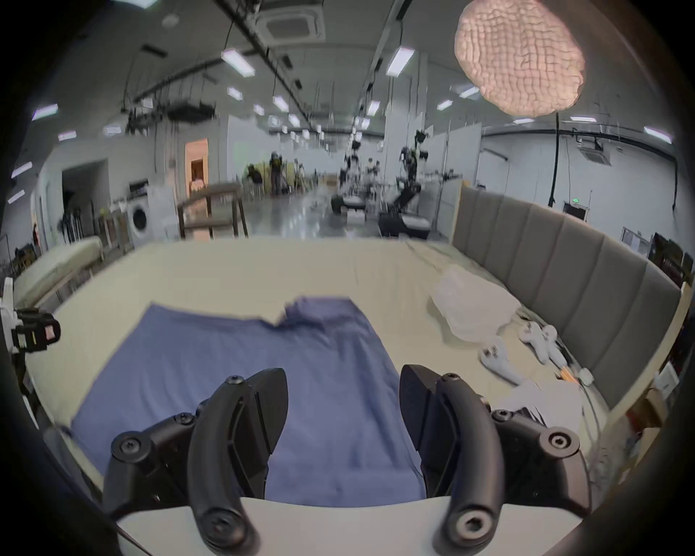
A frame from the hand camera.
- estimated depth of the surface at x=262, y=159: 6.243 m
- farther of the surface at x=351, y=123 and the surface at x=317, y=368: the surface at x=351, y=123
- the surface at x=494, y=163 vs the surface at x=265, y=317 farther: the surface at x=494, y=163
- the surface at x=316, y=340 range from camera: 0.425 m
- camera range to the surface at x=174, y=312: 0.434 m
